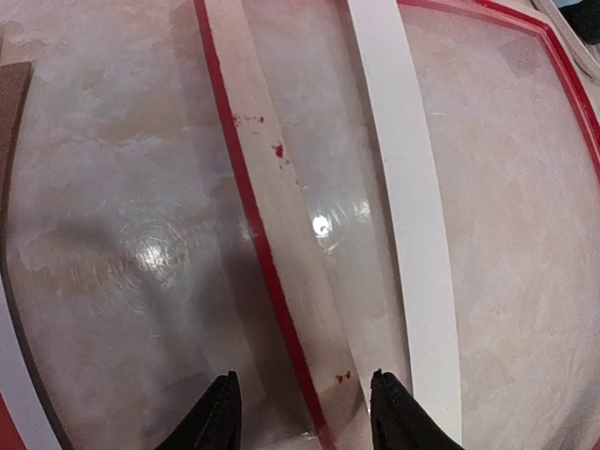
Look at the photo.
Which is the closer of the two, the point at x=368, y=19 or the point at x=334, y=149?
Answer:
The point at x=334, y=149.
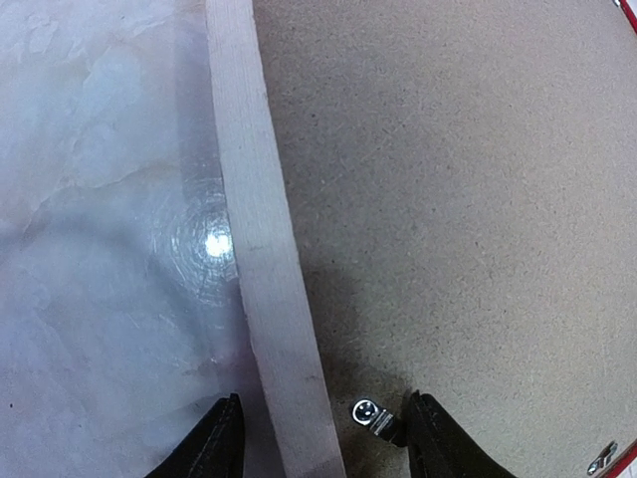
Which is the closer of the two, the point at x=35, y=156 or the point at x=566, y=136?
Answer:
The point at x=35, y=156.
